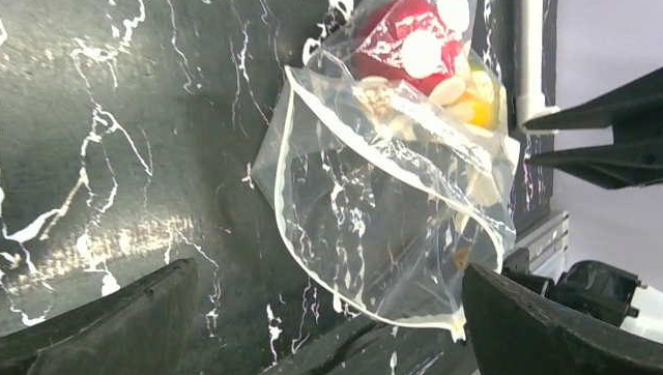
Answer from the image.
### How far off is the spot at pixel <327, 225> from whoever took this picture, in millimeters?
330 mm or so.

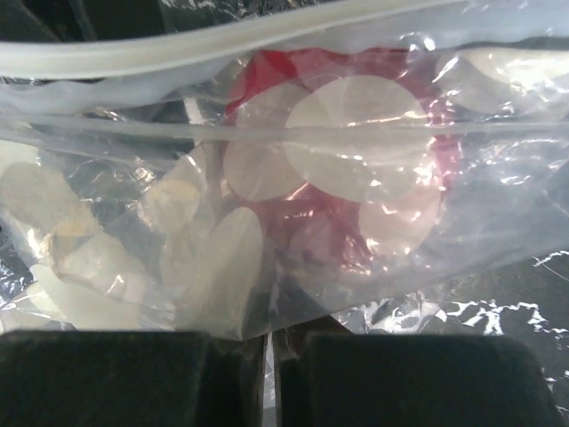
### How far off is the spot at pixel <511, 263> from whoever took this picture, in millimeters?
169 mm or so.

